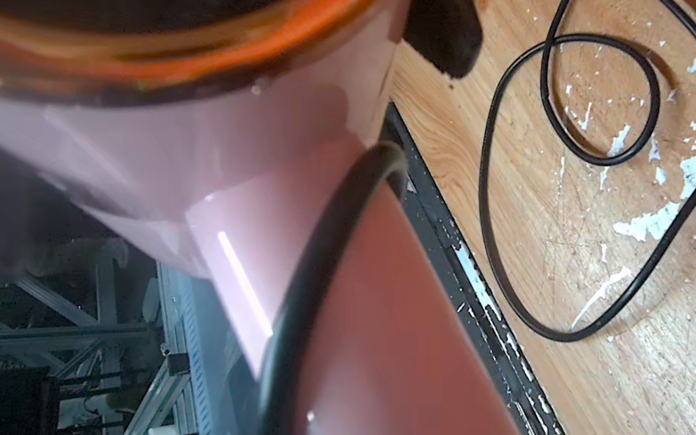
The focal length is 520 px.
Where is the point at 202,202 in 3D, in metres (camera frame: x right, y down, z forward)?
(-0.020, -0.002, 0.084)

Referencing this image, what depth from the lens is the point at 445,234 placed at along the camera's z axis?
0.392 m

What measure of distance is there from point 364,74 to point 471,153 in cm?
31.5

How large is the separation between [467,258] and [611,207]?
120mm

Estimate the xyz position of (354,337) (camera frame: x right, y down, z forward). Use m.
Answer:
(0.002, 0.015, 0.075)

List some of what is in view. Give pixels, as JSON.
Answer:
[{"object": "thin black cord", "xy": [561, 337]}]

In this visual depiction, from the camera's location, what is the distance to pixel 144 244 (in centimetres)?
9.9

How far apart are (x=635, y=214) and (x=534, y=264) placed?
2.97 inches

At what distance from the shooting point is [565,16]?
12.36 inches

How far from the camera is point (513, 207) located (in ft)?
1.107

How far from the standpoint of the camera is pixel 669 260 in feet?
0.798

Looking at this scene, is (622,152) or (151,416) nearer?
(622,152)

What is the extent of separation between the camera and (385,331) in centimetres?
7.6

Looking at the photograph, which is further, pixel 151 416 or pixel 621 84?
pixel 151 416

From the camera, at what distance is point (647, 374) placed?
24.8 centimetres

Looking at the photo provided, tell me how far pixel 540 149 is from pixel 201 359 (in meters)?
0.585

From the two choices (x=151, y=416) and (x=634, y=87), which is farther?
(x=151, y=416)

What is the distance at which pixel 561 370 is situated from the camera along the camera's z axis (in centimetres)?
29.4
